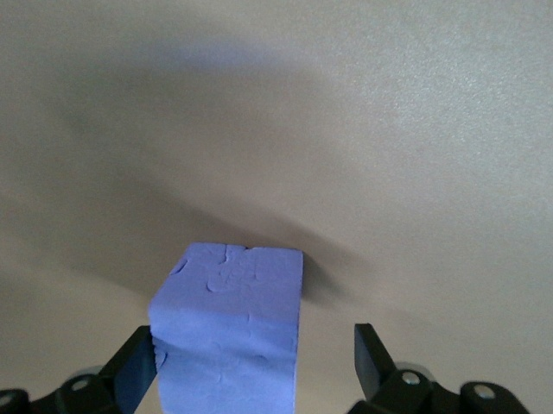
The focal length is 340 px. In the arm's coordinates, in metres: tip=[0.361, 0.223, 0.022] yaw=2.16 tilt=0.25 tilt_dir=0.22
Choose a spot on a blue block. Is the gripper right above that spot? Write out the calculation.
Blue block: at (225, 308)
Going straight down, the gripper lands at: (256, 329)
Gap right in the picture: about -0.007 m
Gap up in the picture: about 0.033 m
Picture right, in the arm's axes = (cos(yaw), sin(yaw)) = (cos(2.16), sin(2.16)) = (-0.556, 0.831)
Picture up, in the arm's axes = (-sin(yaw), cos(yaw)) = (-0.831, -0.556)
Move = gap right * picture right + gap up * picture up = -0.007 * (-0.556, 0.831) + 0.033 * (-0.831, -0.556) = (-0.024, -0.024) m
Goal = tip + move = (0.361, 0.223) + (-0.024, -0.024) = (0.337, 0.199) m
Length of the move = sqrt((-0.024)^2 + (-0.024)^2) = 0.034 m
Lined up (within 0.02 m)? 0.034 >= 0.02, so no
